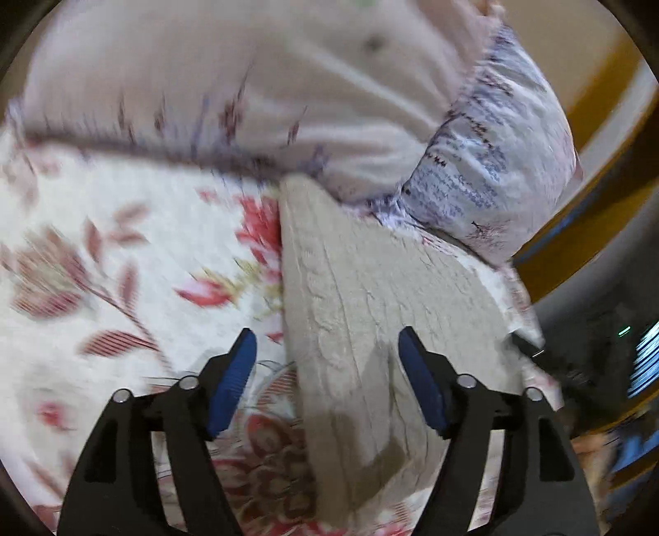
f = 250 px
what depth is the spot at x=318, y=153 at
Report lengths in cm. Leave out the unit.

23

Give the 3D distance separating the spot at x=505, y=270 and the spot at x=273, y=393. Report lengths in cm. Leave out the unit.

67

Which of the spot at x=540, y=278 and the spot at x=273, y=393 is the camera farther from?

spot at x=540, y=278

